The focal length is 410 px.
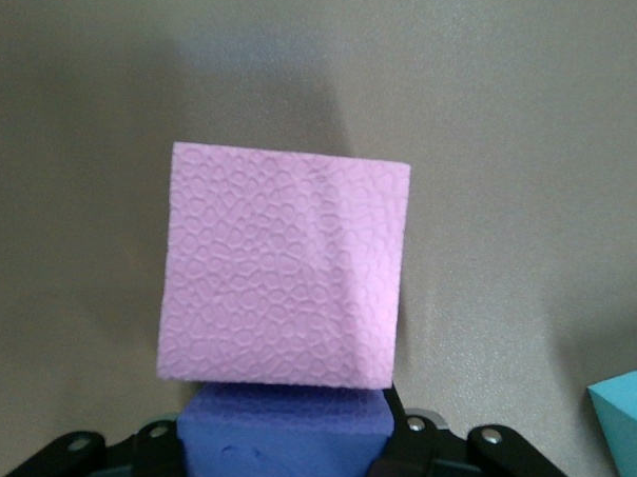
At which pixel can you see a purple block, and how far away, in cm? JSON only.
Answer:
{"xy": [288, 432], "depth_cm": 10.2}

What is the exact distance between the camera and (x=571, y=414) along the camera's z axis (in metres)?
0.162

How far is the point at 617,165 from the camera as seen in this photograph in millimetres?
159

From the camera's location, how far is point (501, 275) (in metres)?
0.163

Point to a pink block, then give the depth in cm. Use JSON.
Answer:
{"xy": [283, 263], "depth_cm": 9.9}

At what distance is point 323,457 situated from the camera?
105mm

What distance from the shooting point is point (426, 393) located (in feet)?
0.549

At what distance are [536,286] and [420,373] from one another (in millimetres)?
59

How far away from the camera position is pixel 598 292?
0.527 ft

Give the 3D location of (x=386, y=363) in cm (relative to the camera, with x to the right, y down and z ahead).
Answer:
(1.7, 3.1, 10.1)

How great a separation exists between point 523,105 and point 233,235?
0.430ft

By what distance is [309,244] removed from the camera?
0.099m

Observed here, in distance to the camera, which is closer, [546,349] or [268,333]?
[268,333]

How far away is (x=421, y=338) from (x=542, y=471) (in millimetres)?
77

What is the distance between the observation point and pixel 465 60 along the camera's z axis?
0.162 metres

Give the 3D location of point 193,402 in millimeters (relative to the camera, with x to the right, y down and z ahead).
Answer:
(-33, 43, 108)

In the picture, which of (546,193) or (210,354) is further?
(546,193)

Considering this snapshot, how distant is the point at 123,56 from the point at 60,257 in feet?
0.295
